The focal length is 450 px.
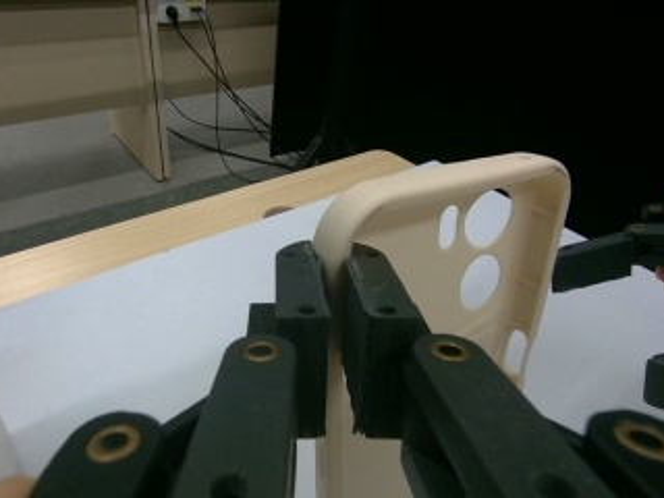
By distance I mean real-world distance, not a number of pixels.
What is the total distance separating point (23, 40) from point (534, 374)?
157.3 cm

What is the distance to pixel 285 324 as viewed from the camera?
0.250 ft

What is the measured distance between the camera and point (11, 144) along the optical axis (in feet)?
6.294

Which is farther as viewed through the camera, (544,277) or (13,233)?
(13,233)

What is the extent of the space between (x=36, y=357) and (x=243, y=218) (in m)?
0.264

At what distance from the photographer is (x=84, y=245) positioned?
44.4 centimetres

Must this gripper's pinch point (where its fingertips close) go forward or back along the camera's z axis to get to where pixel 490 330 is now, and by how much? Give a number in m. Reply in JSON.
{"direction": "forward", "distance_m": 0.092}

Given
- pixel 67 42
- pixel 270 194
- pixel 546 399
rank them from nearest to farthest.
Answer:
pixel 546 399, pixel 270 194, pixel 67 42

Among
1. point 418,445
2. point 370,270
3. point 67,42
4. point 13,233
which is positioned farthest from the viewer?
point 13,233

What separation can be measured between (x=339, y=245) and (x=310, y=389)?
3.4 centimetres

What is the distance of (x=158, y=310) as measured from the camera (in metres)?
0.359

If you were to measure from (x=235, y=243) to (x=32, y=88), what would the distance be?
1338 millimetres

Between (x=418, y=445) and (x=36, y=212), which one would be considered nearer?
(x=418, y=445)

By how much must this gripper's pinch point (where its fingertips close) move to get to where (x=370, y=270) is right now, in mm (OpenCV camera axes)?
(9, -3, -21)

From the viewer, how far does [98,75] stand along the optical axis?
4.722ft

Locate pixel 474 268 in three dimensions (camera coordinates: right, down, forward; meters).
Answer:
(0.138, 0.019, 0.455)

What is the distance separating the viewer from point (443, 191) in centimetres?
11.8

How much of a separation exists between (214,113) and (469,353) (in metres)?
2.411

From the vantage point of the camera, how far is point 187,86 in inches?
64.59

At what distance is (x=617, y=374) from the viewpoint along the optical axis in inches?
14.57

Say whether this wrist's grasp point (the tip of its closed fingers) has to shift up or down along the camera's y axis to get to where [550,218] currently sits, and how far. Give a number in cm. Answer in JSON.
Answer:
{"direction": "up", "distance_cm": 2.0}

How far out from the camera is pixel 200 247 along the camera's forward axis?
432 millimetres

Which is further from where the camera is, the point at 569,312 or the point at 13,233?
the point at 13,233

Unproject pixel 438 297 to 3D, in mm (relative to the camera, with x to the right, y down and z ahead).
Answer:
(40, 18, 173)

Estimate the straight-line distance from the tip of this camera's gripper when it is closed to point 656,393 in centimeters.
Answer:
14.4

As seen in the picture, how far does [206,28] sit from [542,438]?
5.657 feet

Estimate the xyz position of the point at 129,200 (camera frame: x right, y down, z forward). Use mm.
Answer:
(-777, -188, 1665)
